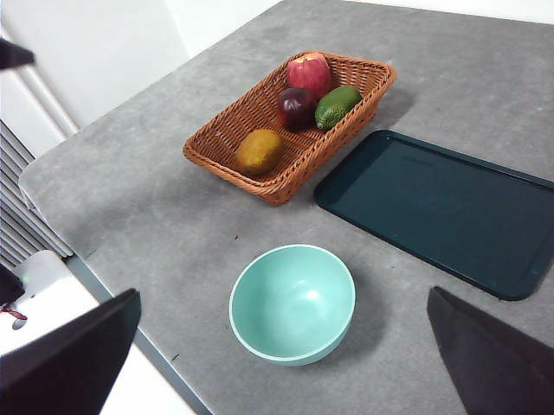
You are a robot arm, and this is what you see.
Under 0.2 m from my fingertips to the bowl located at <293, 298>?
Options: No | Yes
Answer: No
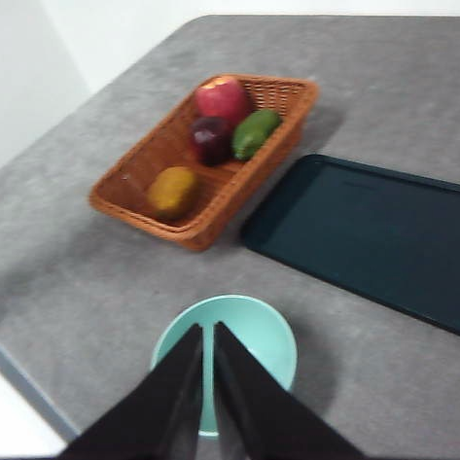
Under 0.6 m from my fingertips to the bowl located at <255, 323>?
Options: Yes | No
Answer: Yes
